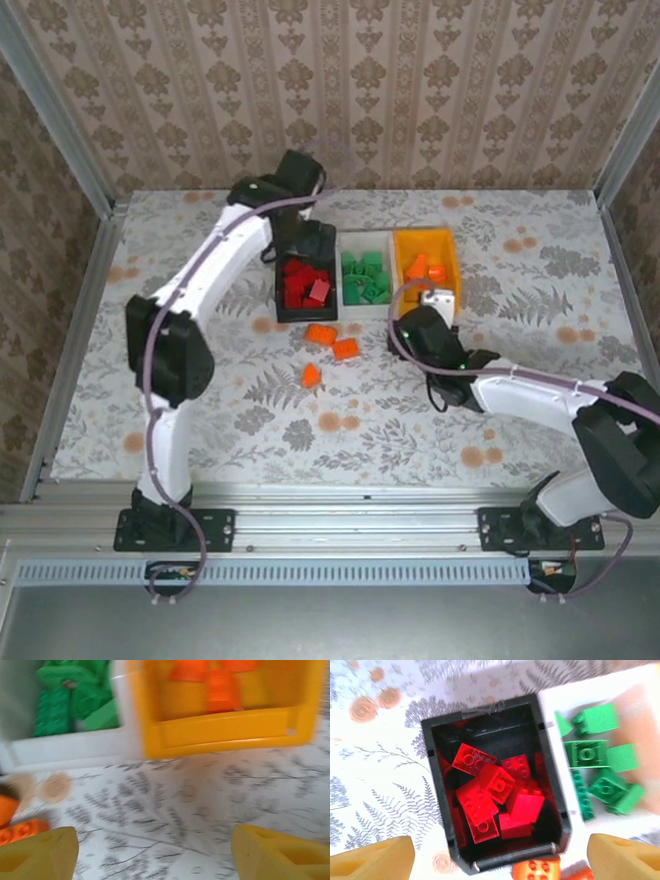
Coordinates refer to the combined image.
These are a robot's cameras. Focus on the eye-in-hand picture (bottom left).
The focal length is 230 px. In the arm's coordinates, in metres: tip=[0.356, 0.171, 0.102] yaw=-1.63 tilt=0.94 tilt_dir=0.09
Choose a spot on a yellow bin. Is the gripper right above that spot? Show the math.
Yellow bin: at (220, 728)
Spot straight below the gripper: (177, 850)
Offset right in the picture ~ 0.039 m
Offset up in the picture ~ 0.073 m
Picture right, in the arm's axes = (cos(yaw), sin(yaw)) = (cos(-1.63), sin(-1.63)) = (-0.059, -0.998)
Picture up, in the arm's axes = (-sin(yaw), cos(yaw)) = (0.998, -0.059)
Move = offset right * picture right + offset up * picture up = 0.039 * (-0.059, -0.998) + 0.073 * (0.998, -0.059) = (0.071, -0.043) m
New position = tip + move = (0.356, 0.171) + (0.071, -0.043) = (0.427, 0.128) m
Length of the move = sqrt(0.071**2 + (-0.043)**2) = 0.083 m
Lined up (within 0.02 m)? 0.083 >= 0.02, so no
